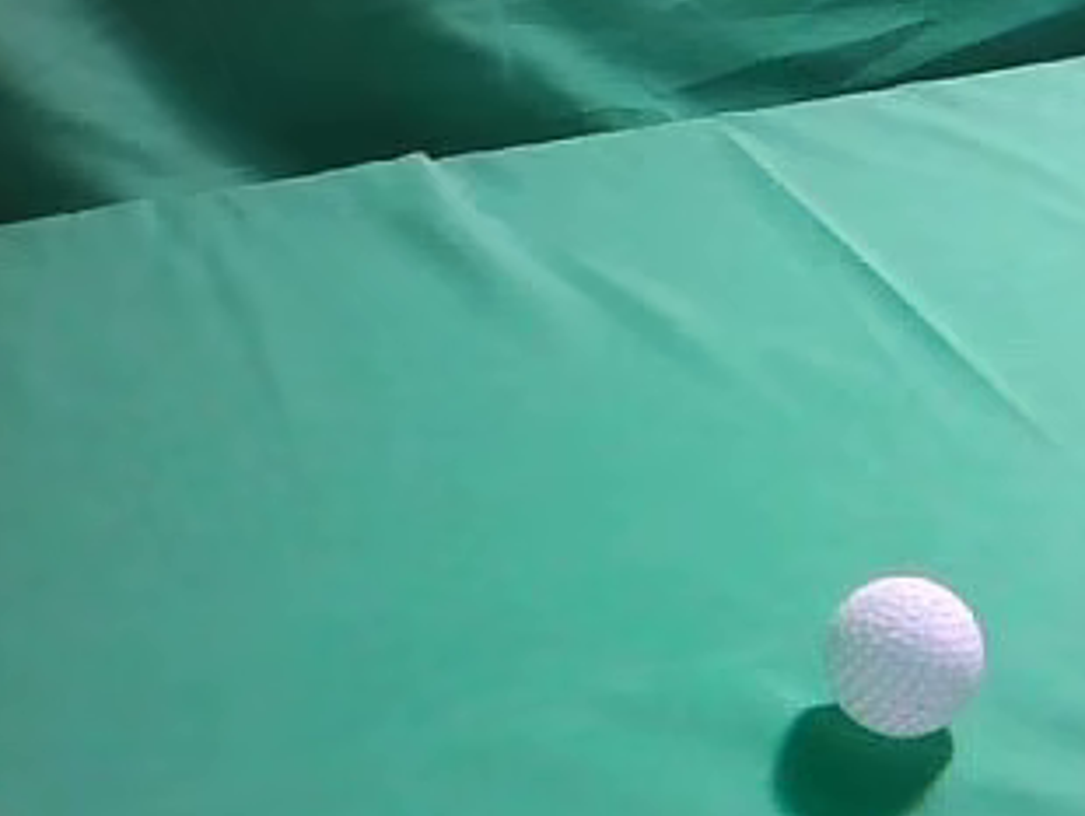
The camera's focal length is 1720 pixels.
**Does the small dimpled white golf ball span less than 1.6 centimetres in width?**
No.

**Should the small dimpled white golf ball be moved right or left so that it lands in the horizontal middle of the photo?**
left

